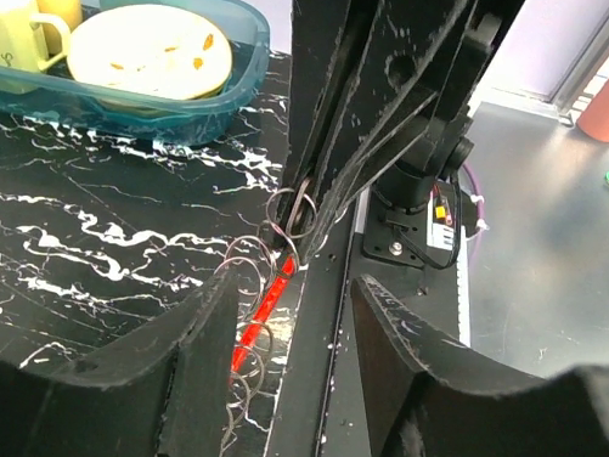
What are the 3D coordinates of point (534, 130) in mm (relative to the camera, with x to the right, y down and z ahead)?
(344, -147, 705)

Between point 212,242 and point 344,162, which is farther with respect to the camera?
point 212,242

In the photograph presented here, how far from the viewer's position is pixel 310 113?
0.146 meters

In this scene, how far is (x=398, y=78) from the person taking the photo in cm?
13.2

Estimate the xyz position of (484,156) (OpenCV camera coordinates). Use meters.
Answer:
(0.247, -0.099, 0.650)

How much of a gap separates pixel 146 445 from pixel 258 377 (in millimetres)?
355

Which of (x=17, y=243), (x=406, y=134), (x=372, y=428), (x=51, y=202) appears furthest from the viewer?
(x=51, y=202)

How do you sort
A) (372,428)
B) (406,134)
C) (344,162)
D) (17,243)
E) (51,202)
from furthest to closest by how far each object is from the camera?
(51,202), (17,243), (406,134), (344,162), (372,428)

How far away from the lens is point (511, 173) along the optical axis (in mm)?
636

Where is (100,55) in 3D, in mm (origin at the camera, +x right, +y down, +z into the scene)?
(-254, -215, 582)

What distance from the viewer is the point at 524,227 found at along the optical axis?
575mm

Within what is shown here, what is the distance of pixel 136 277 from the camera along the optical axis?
17.83 inches

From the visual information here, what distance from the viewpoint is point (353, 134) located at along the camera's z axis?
0.143 meters

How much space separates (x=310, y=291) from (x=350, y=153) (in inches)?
13.52

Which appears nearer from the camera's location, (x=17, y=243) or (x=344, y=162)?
(x=344, y=162)

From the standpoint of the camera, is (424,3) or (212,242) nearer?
(424,3)

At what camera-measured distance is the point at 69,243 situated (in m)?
0.464

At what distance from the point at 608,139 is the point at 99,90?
28.06 inches

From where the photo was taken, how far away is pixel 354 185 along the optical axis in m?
0.181

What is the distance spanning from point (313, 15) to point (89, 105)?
0.468 meters

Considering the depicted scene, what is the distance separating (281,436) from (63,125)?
17.08 inches

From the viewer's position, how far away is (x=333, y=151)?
147 millimetres

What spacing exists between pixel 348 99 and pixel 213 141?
46.7 centimetres
